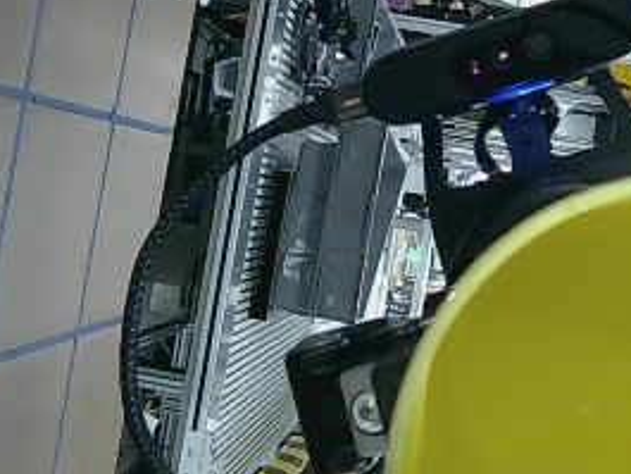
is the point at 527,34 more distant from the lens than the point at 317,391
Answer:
Yes
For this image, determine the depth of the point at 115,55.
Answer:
About 117.7 cm
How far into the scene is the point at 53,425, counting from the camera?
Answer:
About 121.2 cm
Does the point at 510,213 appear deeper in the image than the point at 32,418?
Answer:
No
